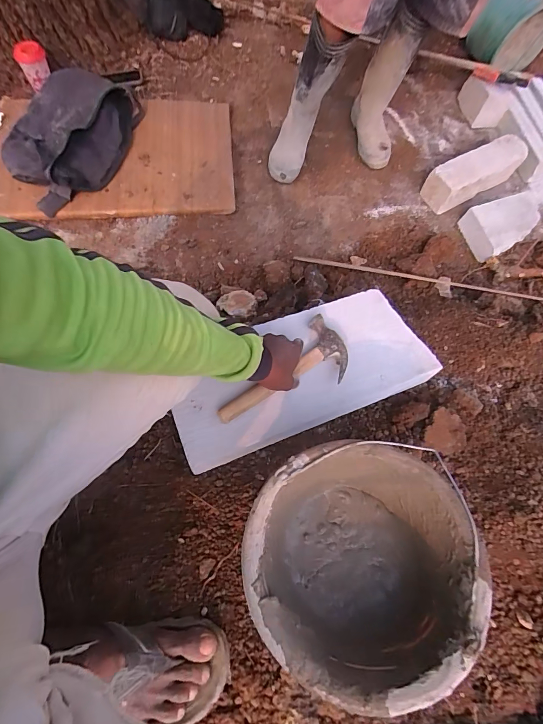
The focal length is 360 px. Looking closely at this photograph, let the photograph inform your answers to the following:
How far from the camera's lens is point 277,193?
111.5 cm

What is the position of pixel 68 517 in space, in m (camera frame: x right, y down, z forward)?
(-0.325, 0.250, 0.572)

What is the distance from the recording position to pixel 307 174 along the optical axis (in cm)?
114.2

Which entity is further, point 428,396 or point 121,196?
point 121,196

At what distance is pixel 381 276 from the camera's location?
100.9 centimetres

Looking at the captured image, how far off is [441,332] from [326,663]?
0.691 meters

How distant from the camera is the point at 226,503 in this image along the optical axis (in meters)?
0.575

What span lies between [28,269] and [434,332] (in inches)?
31.38

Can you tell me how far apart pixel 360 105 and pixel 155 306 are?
1.187 metres

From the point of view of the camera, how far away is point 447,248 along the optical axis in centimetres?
102.6

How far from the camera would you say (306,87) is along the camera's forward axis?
96.1 centimetres

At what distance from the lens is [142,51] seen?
133.2cm

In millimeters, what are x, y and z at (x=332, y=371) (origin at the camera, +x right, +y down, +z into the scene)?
(106, 18, 635)

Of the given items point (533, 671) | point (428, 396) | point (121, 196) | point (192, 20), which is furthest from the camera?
point (192, 20)

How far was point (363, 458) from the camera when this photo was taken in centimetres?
44.8

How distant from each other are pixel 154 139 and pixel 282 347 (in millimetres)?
1019

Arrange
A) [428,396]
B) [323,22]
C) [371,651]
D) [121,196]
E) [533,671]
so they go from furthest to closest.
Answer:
[121,196]
[323,22]
[428,396]
[533,671]
[371,651]

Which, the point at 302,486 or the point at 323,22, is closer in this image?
the point at 302,486

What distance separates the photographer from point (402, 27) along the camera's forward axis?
0.933 meters

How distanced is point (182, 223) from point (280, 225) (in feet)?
0.943

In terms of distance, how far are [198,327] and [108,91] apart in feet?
3.575

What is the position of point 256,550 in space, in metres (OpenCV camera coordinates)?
(-0.017, 0.205, 0.391)
